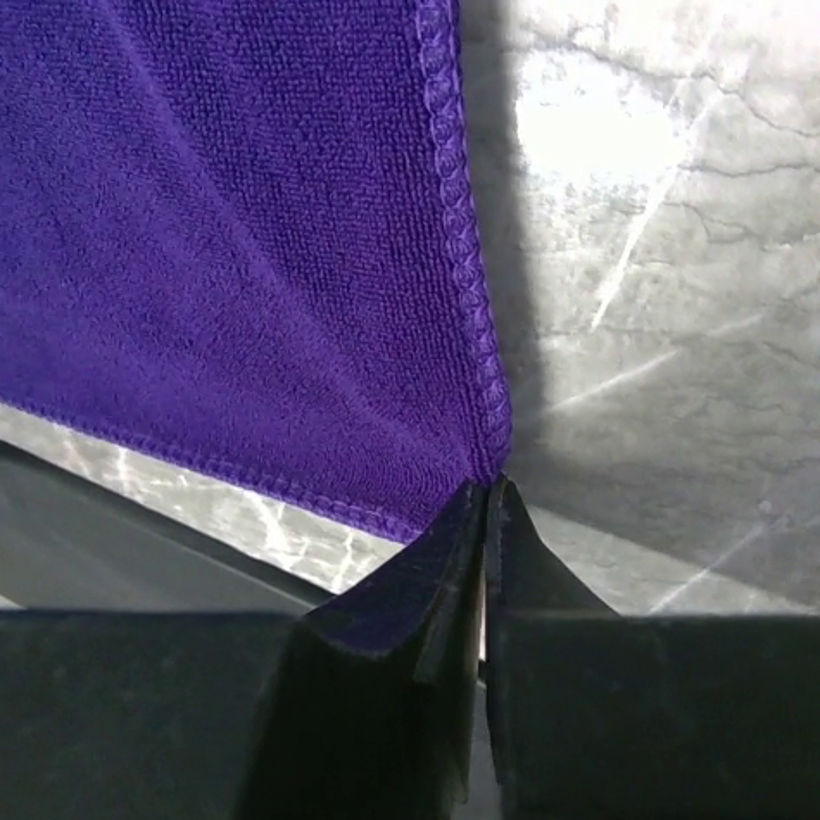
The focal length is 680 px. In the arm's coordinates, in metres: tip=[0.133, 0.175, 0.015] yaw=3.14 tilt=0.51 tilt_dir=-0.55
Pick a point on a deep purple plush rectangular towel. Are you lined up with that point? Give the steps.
Deep purple plush rectangular towel: pixel (213, 249)
Where the gripper would land: (501, 478)
Error right in the image ≈ -0.065 m
Error up in the image ≈ 0.047 m
Image right, in the arm's axes = (cos(yaw), sin(yaw)) = (cos(3.14), sin(3.14)) = (-1.000, 0.002)
Image up, in the arm's axes = (-sin(yaw), cos(yaw)) = (-0.002, -1.000)
Move = error right · image right + error up · image up = -0.065 · (-1.000, 0.002) + 0.047 · (-0.002, -1.000) = (0.065, -0.047) m
Target = tip + move = (0.133, 0.175) + (0.065, -0.047) = (0.198, 0.128) m
Length of the move = √(0.065² + (-0.047)²) = 0.080 m
Lined up (within 0.02 m)? 0.080 ≥ 0.02, so no
